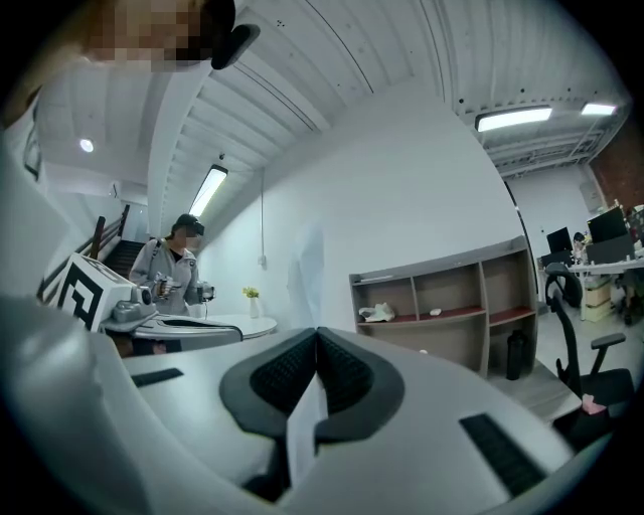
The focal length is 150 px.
In the actual world, pixel (451, 325) is how far from pixel (201, 345)?
A) 0.939 m
B) 0.408 m
C) 0.619 m
A
Need depth of pixel (451, 325) from the camera.
A) 0.582 m
B) 1.055 m
A
How much farther off is pixel (459, 251) than pixel (201, 345)?
A) 0.348 m
B) 0.238 m
C) 0.508 m
C
How far does the camera sit from pixel (300, 373)?
A) 0.028 m
B) 0.083 m
C) 0.142 m
D) 0.049 m
B
Checking: how far is pixel (206, 132) from my camera right now?
A) 11.975 m
B) 2.488 m
C) 5.458 m
D) 1.134 m
D
Can you tell how far pixel (287, 238) is from the camera?
A) 1.380 m
B) 0.649 m
C) 2.935 m
D) 0.305 m
A
